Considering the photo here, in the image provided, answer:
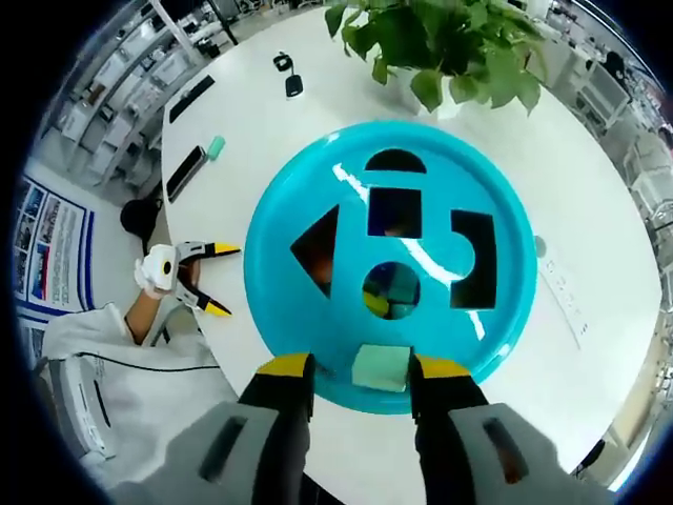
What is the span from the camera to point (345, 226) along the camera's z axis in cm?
14.0

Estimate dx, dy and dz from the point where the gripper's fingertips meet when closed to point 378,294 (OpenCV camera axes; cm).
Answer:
(0.3, -3.3, 0.8)

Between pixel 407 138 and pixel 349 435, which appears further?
pixel 349 435

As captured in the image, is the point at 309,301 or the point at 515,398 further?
the point at 515,398

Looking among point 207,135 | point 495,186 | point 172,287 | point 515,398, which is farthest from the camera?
point 207,135

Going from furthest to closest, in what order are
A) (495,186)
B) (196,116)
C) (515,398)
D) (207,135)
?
1. (196,116)
2. (207,135)
3. (515,398)
4. (495,186)

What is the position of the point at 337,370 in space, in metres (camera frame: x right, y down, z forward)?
(-0.011, 0.069, 0.122)

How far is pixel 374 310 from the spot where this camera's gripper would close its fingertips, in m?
0.023

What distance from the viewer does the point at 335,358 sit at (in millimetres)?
125

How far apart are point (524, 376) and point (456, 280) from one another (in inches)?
12.41

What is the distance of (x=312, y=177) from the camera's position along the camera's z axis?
14.6 centimetres

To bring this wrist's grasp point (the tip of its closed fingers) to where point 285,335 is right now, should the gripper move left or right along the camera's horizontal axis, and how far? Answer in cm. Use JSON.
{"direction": "left", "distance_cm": 5.5}

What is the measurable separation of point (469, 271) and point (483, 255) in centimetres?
1.5

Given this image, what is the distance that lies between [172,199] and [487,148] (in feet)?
2.477

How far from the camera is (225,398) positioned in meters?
0.365

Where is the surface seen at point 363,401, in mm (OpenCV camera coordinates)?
(5, 87, 113)

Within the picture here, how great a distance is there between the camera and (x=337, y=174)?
0.148 meters

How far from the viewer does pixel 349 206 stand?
0.468 feet

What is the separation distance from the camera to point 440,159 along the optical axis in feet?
0.468

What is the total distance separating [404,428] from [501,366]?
0.182 metres

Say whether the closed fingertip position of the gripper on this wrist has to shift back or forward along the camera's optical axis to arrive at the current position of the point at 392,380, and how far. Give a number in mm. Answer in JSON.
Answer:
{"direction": "back", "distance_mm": 29}

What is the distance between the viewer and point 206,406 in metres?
0.314

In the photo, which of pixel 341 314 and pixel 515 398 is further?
pixel 515 398

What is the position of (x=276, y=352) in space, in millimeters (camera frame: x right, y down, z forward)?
(-50, 61, 126)

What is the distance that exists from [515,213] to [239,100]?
749mm

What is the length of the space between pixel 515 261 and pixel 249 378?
41.3 cm

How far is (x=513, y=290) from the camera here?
114 millimetres
